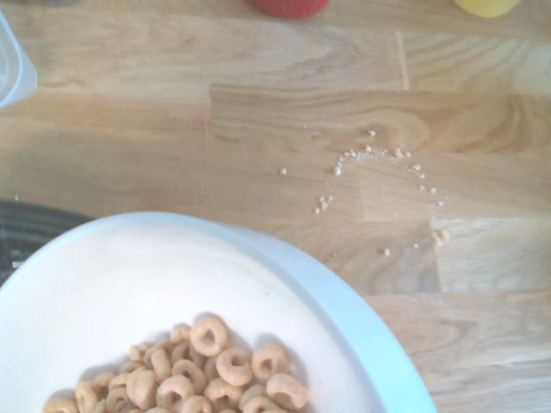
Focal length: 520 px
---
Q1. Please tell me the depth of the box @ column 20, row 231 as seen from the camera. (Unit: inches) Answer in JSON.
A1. {"result_in": 10.0}

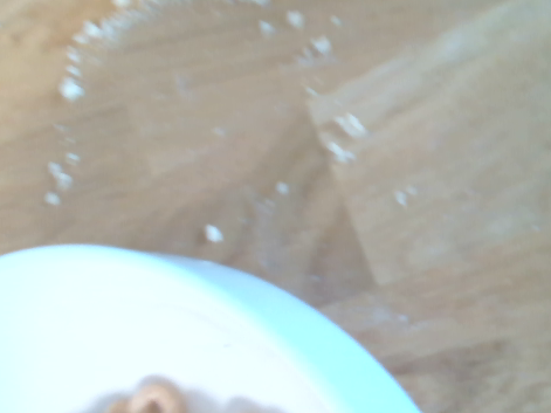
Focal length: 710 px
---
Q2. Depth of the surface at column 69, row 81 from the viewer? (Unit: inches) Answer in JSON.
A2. {"result_in": 8.3}

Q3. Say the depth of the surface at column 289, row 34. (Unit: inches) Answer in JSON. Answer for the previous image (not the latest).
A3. {"result_in": 14.9}

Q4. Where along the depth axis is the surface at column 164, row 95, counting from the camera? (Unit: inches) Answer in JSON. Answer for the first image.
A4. {"result_in": 13.4}

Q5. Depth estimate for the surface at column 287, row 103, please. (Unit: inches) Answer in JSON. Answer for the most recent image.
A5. {"result_in": 7.3}

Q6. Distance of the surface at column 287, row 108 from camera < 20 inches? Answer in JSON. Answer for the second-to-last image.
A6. {"result": true}

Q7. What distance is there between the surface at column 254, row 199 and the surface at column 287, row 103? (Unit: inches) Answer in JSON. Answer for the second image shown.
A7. {"result_in": 1.0}

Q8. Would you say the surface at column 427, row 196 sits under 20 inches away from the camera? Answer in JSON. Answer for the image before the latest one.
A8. {"result": true}

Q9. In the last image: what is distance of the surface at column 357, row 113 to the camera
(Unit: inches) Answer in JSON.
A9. {"result_in": 7.0}

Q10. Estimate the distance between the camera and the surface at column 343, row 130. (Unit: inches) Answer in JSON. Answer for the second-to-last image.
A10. {"result_in": 14.4}

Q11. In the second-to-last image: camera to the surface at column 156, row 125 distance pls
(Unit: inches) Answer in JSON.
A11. {"result_in": 13.1}

